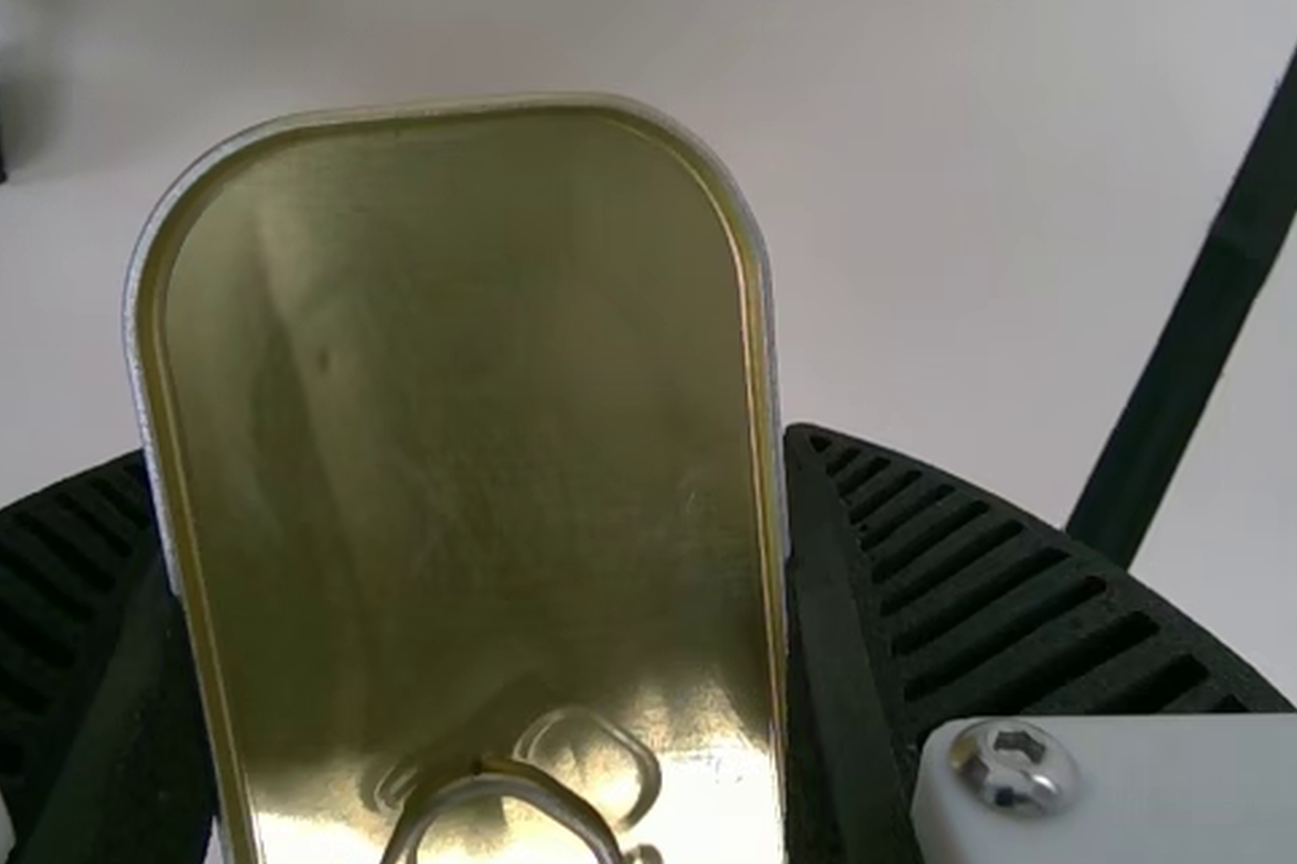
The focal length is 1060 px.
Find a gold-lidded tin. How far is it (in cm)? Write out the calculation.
Pixel: (448, 345)
Opposite edges: (180, 595), (781, 553)
Apparent size = √((781 − 180)² + (595 − 553)²) = 602 px
Actual size ≈ 5.2 cm
Depth = focal length × actual size / apparent size = 1060 × 5.2 / 602 = 9.2 cm
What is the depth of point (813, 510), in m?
0.100
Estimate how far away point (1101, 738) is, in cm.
6.4
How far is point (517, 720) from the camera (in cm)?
9.4
